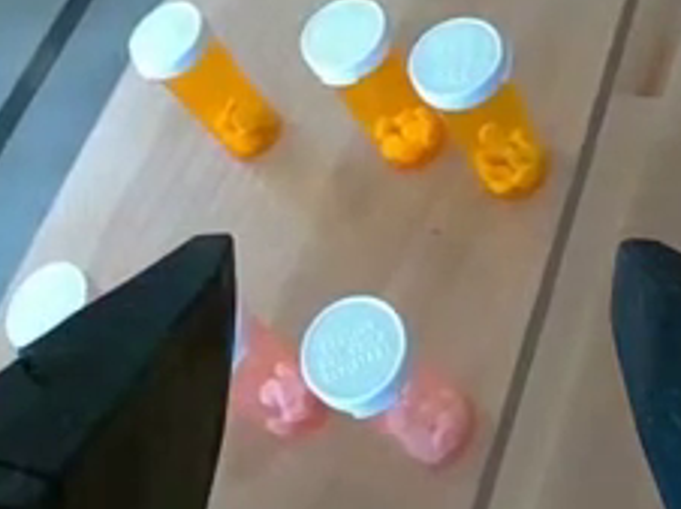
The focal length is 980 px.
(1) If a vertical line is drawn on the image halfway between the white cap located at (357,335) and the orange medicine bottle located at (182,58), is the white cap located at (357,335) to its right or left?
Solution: Right.
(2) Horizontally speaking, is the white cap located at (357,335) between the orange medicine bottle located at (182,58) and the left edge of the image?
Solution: No.
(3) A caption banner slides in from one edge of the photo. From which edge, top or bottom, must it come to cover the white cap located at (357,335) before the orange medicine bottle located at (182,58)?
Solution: Bottom.
